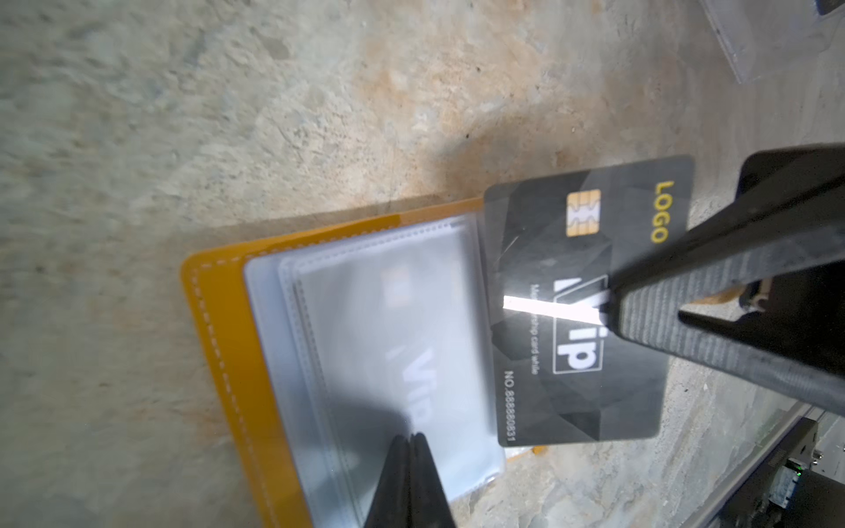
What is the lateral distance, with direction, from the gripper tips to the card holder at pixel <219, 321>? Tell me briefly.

From here, 48mm left.

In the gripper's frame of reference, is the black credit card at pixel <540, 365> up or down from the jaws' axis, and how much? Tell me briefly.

Offset is 17mm up.

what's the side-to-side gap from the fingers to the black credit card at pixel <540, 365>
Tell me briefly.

Something like 44mm right.

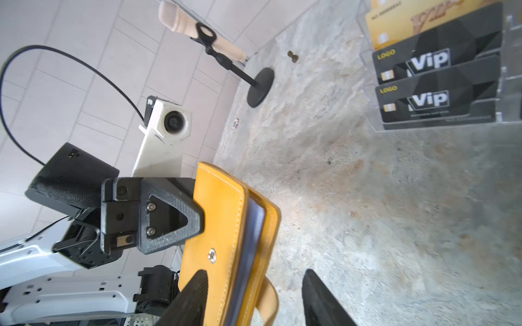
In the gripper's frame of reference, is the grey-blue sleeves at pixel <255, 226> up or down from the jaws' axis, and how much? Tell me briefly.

Offset is 12mm up.

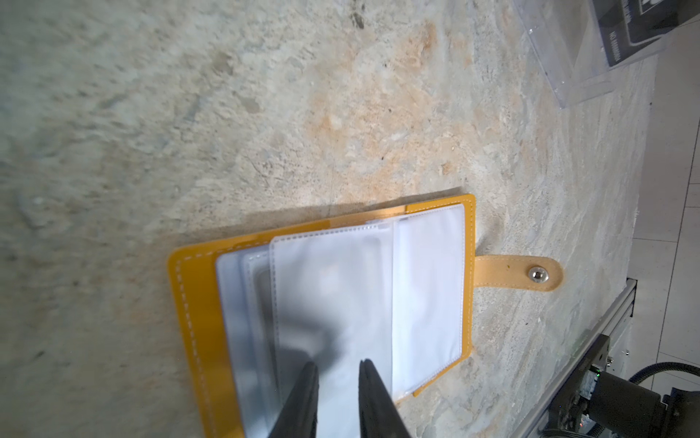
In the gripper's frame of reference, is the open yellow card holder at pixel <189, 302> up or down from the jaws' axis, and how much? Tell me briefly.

Offset is 35mm up.

